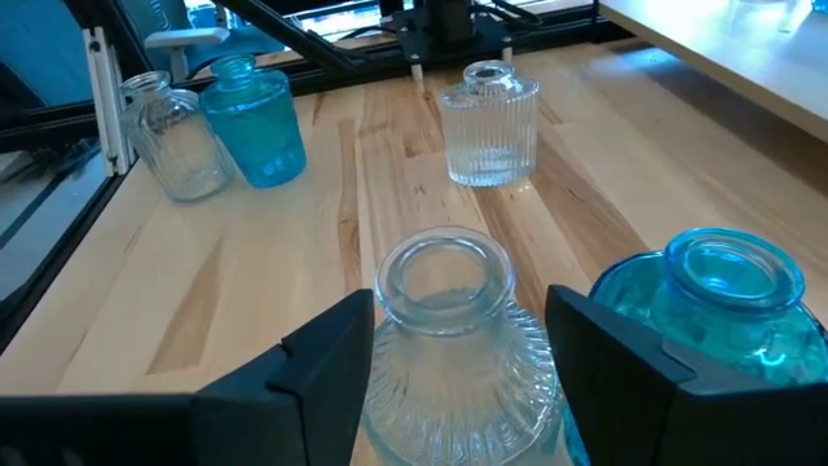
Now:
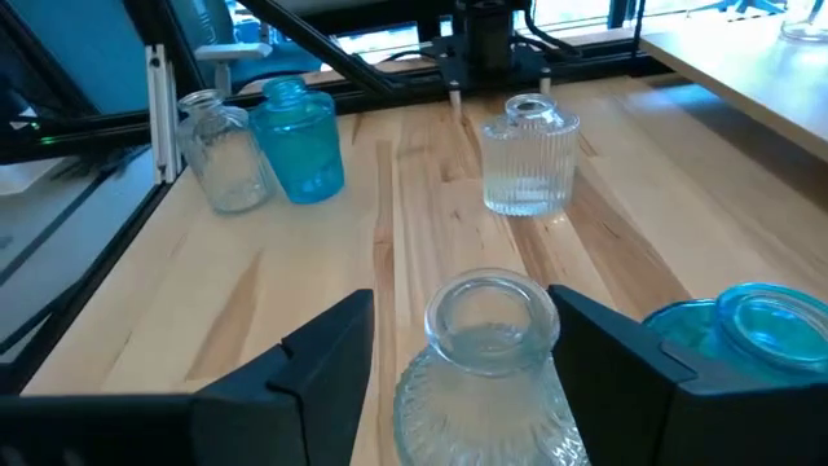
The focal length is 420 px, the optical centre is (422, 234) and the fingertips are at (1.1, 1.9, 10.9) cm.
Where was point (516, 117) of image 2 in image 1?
[476, 84]
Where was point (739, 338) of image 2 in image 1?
[688, 282]
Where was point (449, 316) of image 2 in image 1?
[402, 278]
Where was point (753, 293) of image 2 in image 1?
[701, 237]
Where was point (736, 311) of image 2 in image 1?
[685, 257]
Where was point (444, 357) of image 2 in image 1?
[397, 321]
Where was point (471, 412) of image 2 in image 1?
[430, 375]
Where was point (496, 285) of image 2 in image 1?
[451, 243]
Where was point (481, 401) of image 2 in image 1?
[440, 363]
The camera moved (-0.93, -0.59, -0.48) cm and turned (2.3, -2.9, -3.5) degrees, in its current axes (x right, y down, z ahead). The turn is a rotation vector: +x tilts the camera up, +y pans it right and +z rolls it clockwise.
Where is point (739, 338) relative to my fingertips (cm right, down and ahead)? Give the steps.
In image 1: (688, 282)
Lens distortion: small
With the camera's turn undone = (688, 282) rotated by (-2.3, 2.9, 3.5) degrees = (716, 319)
Parallax in x = 716 - 739 = -23 px
Pixels from centre = 716 - 422 = 294 px
Depth = (focal length * move right - pixels from centre * move ahead) / parallax = (420 * (-0.93) - 294 * (-0.48)) / (-23) = (-390.6 - (-141.12)) / (-23) = -249.48 / (-23) = 10.8 cm
Right of the camera = (x - centre x) * depth / focal length = (739 - 422) * 10.8 / 420 = 8.2 cm
Down from the camera = (y - centre y) * depth / focal length = (338 - 234) * 10.8 / 420 = 2.7 cm
From the fingertips = (right, down, depth) - fingertips = (8.2, 2.7, 10.8) - (1.1, 1.9, 10.9) = (7.1, 0.8, -0.1) cm
Between the fingers? no
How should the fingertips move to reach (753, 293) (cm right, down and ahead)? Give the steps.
In image 1: (701, 237)
Lens distortion: small
With the camera's turn undone = (701, 237) rotated by (-2.3, 2.9, 3.5) degrees = (732, 273)
Parallax in x = 732 - 753 = -21 px
Pixels from centre = 732 - 422 = 310 px
Depth = (focal length * move right - pixels from centre * move ahead) / parallax = (420 * (-0.93) - 310 * (-0.48)) / (-21) = (-390.6 - (-148.8)) / (-21) = -241.8 / (-21) = 11.5 cm
Right of the camera = (x - centre x) * depth / focal length = (753 - 422) * 11.5 / 420 = 9.1 cm
Down from the camera = (y - centre y) * depth / focal length = (293 - 234) * 11.5 / 420 = 1.6 cm
From the fingertips = (right, down, depth) - fingertips = (9.1, 1.6, 11.5) - (1.1, 1.9, 10.9) = (8.0, -0.3, 0.6) cm
Between the fingers? no
